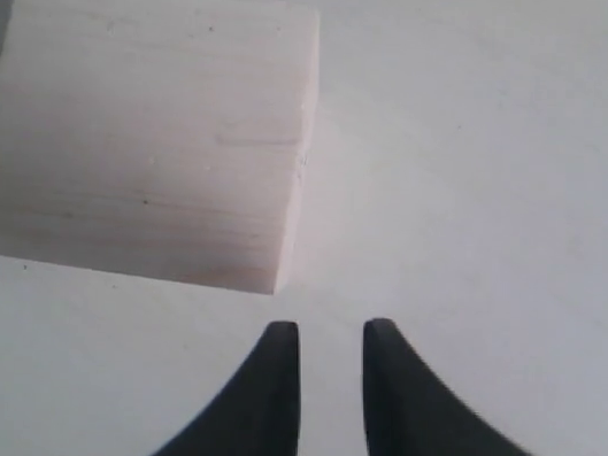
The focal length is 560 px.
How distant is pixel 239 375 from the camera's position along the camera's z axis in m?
0.094

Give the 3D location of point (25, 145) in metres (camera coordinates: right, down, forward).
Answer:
(-0.069, -0.021, 0.145)

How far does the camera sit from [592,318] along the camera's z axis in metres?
0.217

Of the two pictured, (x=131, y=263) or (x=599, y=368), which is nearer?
(x=131, y=263)

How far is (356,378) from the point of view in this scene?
217 mm

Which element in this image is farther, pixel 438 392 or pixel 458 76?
pixel 458 76

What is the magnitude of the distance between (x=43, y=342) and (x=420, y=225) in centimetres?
15.0

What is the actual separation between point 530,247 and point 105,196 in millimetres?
158

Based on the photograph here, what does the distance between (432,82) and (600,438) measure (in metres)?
0.150

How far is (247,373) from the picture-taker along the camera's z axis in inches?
3.72

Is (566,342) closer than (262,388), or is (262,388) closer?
(262,388)

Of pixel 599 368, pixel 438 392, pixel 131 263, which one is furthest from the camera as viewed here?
pixel 599 368

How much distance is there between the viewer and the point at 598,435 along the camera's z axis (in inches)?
8.39

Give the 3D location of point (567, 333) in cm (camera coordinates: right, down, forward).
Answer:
(10.1, 4.0, 21.6)

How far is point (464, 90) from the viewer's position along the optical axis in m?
0.225

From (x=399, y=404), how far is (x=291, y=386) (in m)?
0.024

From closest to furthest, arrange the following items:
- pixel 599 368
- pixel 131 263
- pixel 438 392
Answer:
pixel 438 392
pixel 131 263
pixel 599 368

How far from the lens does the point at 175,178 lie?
14.4 cm

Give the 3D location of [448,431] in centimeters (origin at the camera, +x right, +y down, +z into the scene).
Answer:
(1.9, 2.7, 7.6)

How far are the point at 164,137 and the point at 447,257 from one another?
4.85 inches

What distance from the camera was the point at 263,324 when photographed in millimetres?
220

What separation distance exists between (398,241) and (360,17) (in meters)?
0.093

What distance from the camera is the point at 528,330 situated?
217mm
